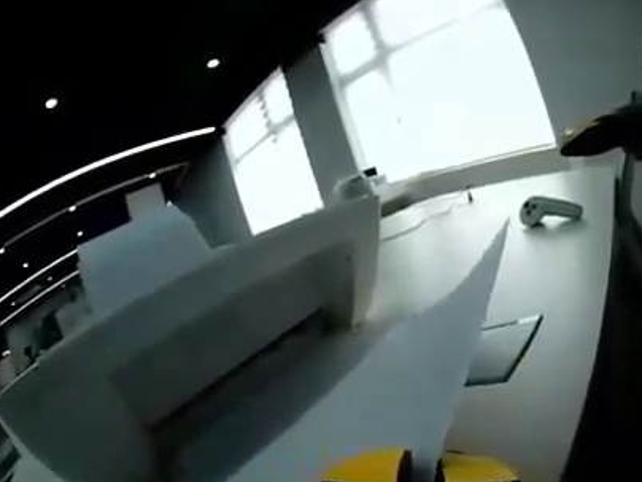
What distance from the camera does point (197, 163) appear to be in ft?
19.21

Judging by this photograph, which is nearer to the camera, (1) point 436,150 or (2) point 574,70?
(2) point 574,70

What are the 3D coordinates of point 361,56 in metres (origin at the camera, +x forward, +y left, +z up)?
(2.830, -0.265, 1.740)

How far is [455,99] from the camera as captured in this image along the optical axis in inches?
90.97

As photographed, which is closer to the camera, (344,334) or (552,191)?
(344,334)

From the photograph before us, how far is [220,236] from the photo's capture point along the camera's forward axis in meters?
6.04

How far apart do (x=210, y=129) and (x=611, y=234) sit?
17.272 feet

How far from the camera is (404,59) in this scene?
2520 mm

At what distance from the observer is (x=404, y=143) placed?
279.9 cm

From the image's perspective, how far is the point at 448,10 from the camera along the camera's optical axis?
2066 millimetres

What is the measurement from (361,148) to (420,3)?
4.900 feet

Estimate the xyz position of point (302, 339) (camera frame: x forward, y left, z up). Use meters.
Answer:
(0.384, 0.024, -0.113)

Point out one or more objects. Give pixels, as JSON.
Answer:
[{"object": "paper", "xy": [398, 373]}, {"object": "white printer", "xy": [194, 341]}]

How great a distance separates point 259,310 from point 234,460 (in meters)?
0.15

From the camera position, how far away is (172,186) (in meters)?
6.31

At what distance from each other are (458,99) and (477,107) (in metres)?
0.17

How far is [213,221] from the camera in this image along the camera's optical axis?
606.7cm
